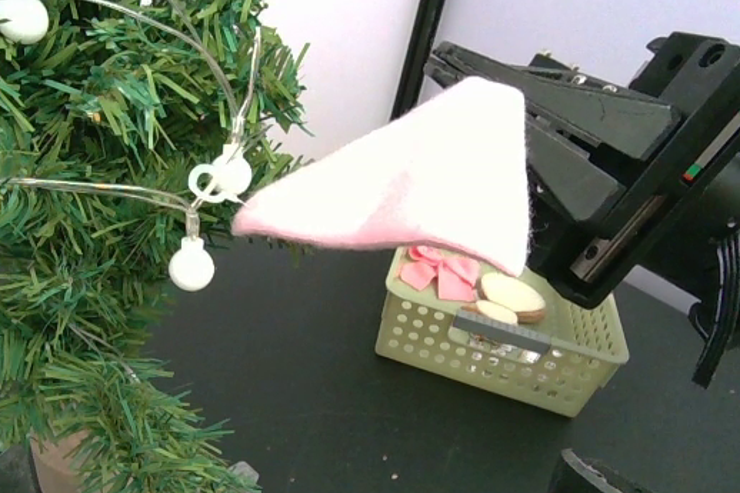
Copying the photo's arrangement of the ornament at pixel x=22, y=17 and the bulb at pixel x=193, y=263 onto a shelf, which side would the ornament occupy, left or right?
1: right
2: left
2: left

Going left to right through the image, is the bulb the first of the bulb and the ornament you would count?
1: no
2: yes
1: no

